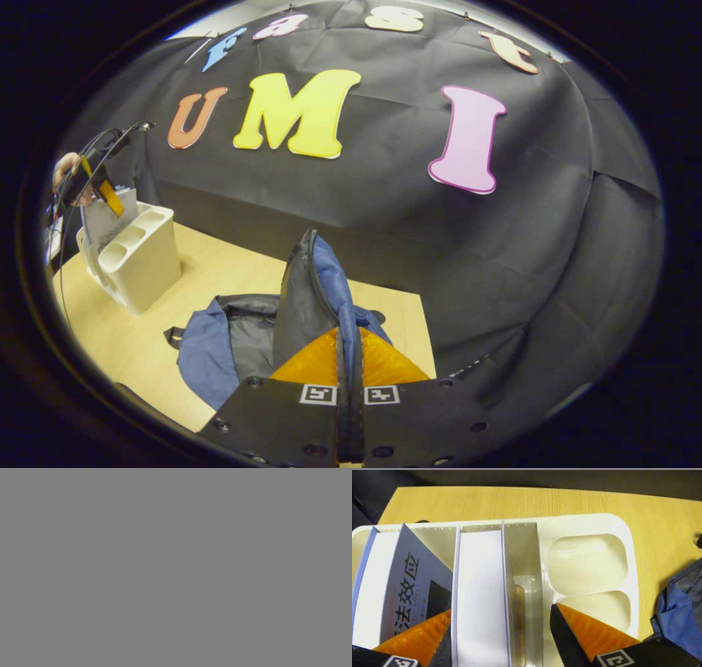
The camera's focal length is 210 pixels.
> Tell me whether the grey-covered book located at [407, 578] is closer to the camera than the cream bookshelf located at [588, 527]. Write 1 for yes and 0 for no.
1
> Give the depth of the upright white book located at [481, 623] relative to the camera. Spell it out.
Twelve centimetres.
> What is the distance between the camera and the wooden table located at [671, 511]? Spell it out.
Forty-four centimetres.
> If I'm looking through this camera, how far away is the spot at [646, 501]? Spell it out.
Forty-five centimetres.
